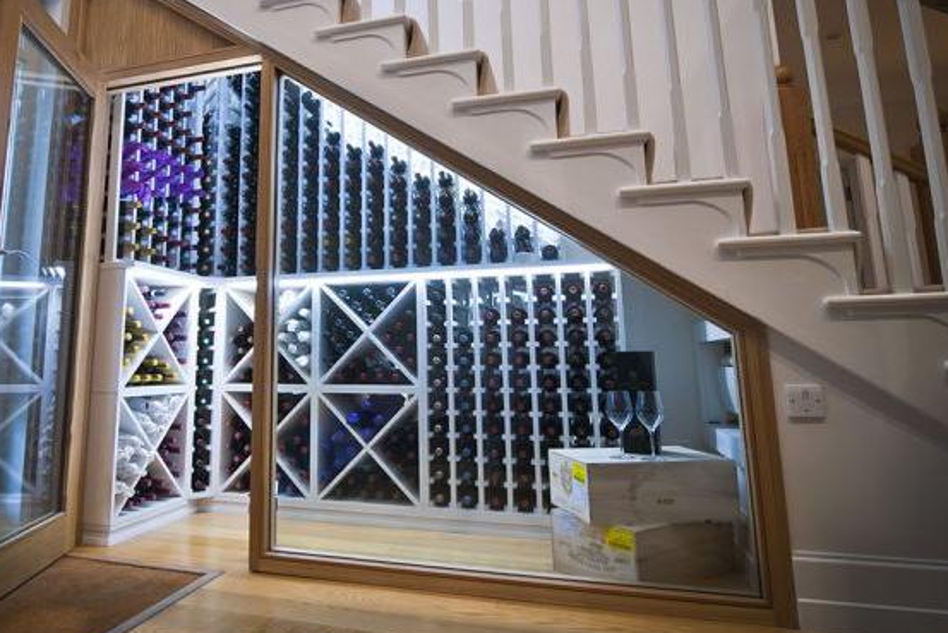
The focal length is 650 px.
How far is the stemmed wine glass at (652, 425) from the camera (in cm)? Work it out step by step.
Edges: (653, 390), (653, 456)
True size ≈ 23.4 cm
Size in pixels = 456 − 390 = 66 px
Depth = focal length × true size / size in pixels = 650 × 23.4 / 66 = 230.5 cm
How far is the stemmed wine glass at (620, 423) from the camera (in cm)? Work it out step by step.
Edges: (621, 390), (621, 452)
True size ≈ 22.1 cm
Size in pixels = 452 − 390 = 62 px
Depth = focal length × true size / size in pixels = 650 × 22.1 / 62 = 231.7 cm
